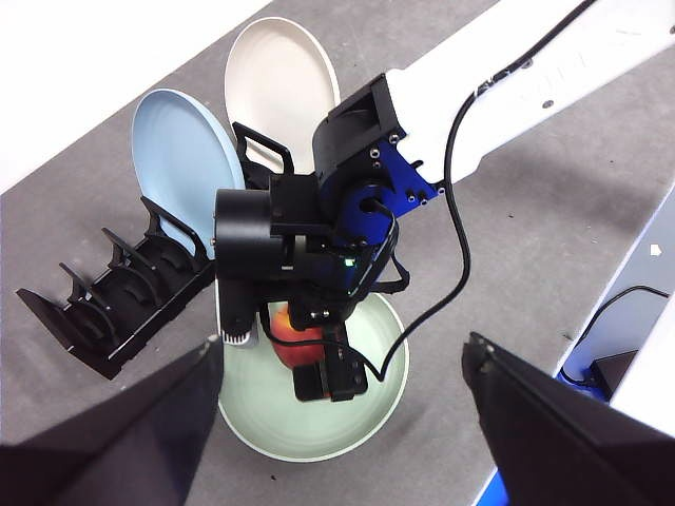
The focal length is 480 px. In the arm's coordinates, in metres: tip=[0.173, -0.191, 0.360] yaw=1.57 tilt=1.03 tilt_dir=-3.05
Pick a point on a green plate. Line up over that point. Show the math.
Green plate: pixel (282, 427)
Going straight down, the gripper lands: below the image
Error right in the image ~ -0.118 m
Error up in the image ~ 0.100 m
Image right, in the arm's axes = (cos(yaw), sin(yaw)) = (cos(1.57), sin(1.57)) = (0.001, 1.000)
Image up, in the arm's axes = (-sin(yaw), cos(yaw)) = (-1.000, 0.001)
Move = error right * image right + error up * image up = -0.118 * (0.001, 1.000) + 0.100 * (-1.000, 0.001) = (-0.100, -0.118) m
Target = tip + move = (0.173, -0.191) + (-0.100, -0.118) = (0.073, -0.309) m
Length of the move = sqrt((-0.100)**2 + (-0.118)**2) = 0.155 m
Lined up before moving (within 0.02 m)? 0.155 >= 0.02, so no
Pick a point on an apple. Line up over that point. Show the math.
Apple: pixel (293, 355)
Going straight down, the gripper lands: below the image
Error right in the image ~ -0.091 m
Error up in the image ~ 0.140 m
Image right, in the arm's axes = (cos(yaw), sin(yaw)) = (cos(1.57), sin(1.57)) = (0.001, 1.000)
Image up, in the arm's axes = (-sin(yaw), cos(yaw)) = (-1.000, 0.001)
Move = error right * image right + error up * image up = -0.091 * (0.001, 1.000) + 0.140 * (-1.000, 0.001) = (-0.140, -0.091) m
Target = tip + move = (0.173, -0.191) + (-0.140, -0.091) = (0.033, -0.282) m
Length of the move = sqrt((-0.140)**2 + (-0.091)**2) = 0.167 m
Lined up before moving (within 0.02 m)? 0.167 >= 0.02, so no
